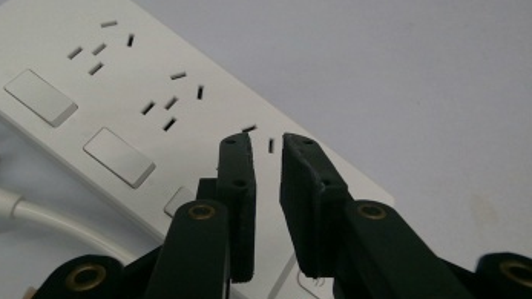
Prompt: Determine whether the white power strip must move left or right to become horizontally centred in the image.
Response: Right

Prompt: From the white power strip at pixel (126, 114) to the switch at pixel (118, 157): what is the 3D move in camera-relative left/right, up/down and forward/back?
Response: Left 0.000m, down 0.020m, back 0.009m

